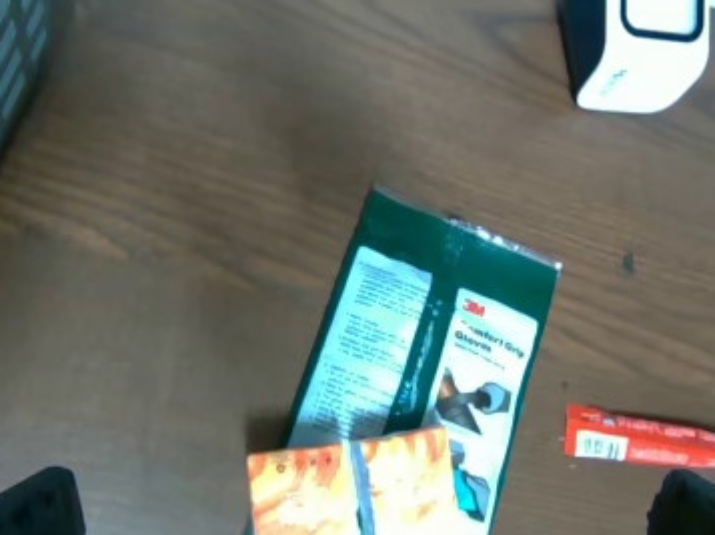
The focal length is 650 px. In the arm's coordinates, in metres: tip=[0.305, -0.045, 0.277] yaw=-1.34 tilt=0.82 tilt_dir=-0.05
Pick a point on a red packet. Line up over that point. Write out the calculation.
Red packet: pixel (607, 435)
Where the gripper would land: (210, 494)
Offset right in the image ≈ 0.255 m
Offset up in the image ≈ 0.039 m
Image right, in the arm's axes = (cos(yaw), sin(yaw)) = (cos(-1.34), sin(-1.34)) = (0.229, -0.973)
Image up, in the arm's axes = (-sin(yaw), cos(yaw)) = (0.973, 0.229)
Move = offset right × image right + offset up × image up = 0.255 × (0.229, -0.973) + 0.039 × (0.973, 0.229) = (0.096, -0.239) m
New position = tip + move = (0.305, -0.045) + (0.096, -0.239) = (0.401, -0.284) m
Distance to move = √(0.096² + (-0.239)²) = 0.258 m
Already lined up (within 0.02 m)? 0.258 ≥ 0.02, so no
